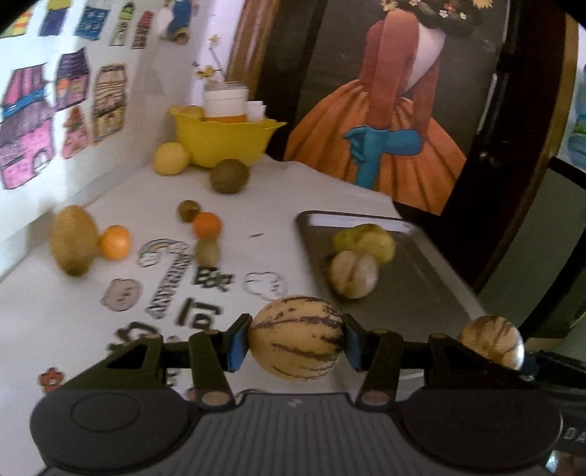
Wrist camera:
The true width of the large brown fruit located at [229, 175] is 6 centimeters.
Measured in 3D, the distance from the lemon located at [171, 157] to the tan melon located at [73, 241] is 26 centimeters.
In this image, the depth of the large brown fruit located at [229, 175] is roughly 38 centimeters.
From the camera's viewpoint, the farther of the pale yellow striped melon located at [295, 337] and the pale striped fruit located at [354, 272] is the pale striped fruit.
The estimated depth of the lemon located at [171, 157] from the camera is 38 centimeters.
